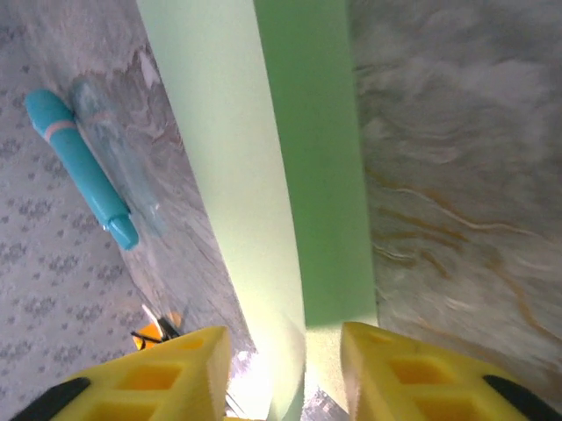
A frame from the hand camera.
- How far must I translate sideways so my jaws align with the small cyan-blue stick located at (79, 161)? [centimetres]
= 23.1 to the left
- how far ahead along the gripper direction is the small cyan-blue stick located at (79, 161)
[centimetres] Digits only.
= 30.6
